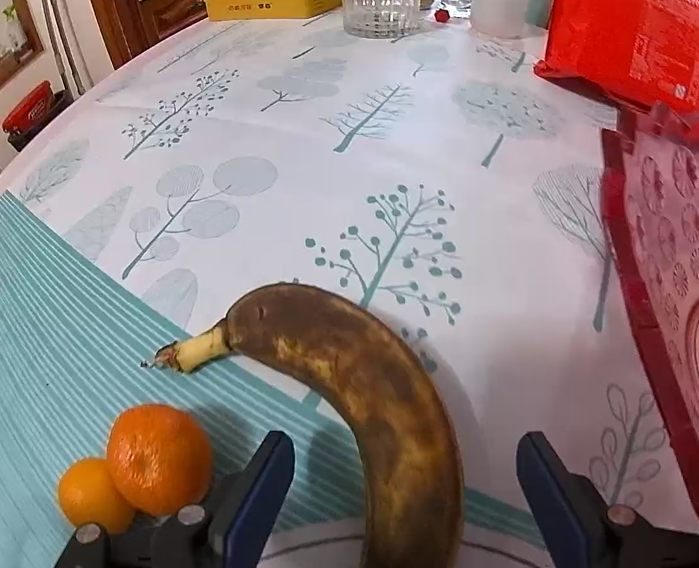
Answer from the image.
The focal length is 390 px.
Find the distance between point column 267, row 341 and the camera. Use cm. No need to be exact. approx. 13 cm
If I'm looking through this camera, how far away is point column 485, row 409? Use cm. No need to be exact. approx. 14 cm
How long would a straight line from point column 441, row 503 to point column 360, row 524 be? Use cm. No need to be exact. approx. 4 cm
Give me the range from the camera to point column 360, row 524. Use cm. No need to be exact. approx. 12 cm
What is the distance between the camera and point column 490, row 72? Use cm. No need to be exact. approx. 28 cm
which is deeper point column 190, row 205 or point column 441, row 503 point column 190, row 205
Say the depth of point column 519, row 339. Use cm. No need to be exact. approx. 15 cm
